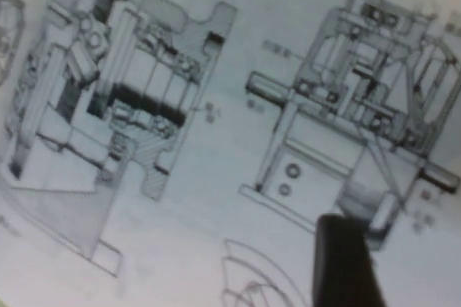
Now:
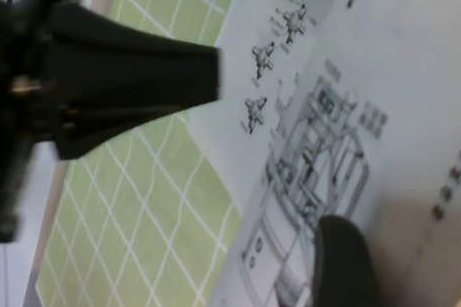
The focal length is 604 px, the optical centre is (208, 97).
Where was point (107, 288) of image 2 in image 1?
out of view
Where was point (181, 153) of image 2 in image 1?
out of view
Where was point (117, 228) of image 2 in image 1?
out of view
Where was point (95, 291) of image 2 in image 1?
out of view
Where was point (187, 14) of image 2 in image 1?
out of view
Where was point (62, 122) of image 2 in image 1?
out of view
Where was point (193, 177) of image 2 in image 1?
out of view
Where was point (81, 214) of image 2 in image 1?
out of view
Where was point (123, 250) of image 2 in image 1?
out of view
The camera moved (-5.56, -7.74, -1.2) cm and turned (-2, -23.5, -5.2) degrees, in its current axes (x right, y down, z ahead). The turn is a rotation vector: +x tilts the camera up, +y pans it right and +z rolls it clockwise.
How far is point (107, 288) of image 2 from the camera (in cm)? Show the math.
Same point in image 1: out of view, so can't triangulate
Estimated depth ≈ 48.9 cm
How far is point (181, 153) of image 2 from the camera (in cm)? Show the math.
Same point in image 1: out of view, so can't triangulate
Estimated depth ≈ 41.5 cm
